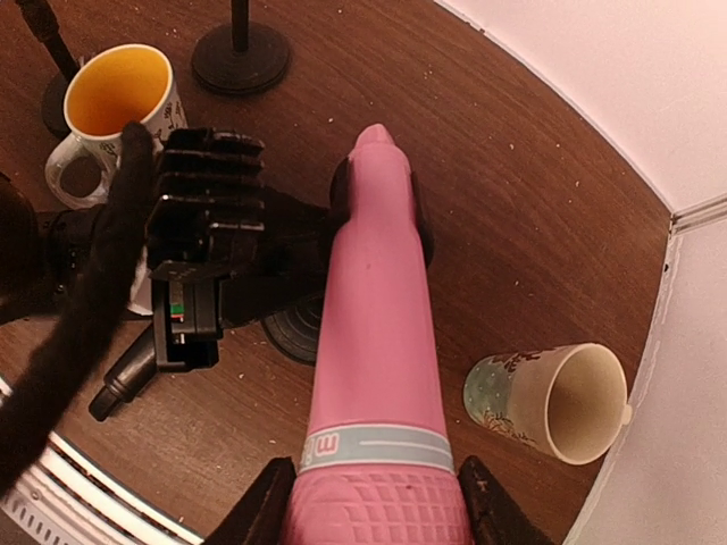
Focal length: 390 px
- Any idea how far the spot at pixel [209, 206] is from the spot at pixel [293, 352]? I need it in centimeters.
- Roughly 26.5 centimeters
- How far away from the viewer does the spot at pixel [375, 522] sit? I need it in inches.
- Roughly 2.5 inches
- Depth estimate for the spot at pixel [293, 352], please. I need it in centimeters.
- Roughly 32.8 centimeters
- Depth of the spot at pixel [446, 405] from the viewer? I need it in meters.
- Roughly 0.357 meters
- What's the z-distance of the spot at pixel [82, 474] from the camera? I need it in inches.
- Roughly 9.9 inches
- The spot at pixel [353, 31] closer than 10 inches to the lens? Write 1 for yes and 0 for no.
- 0
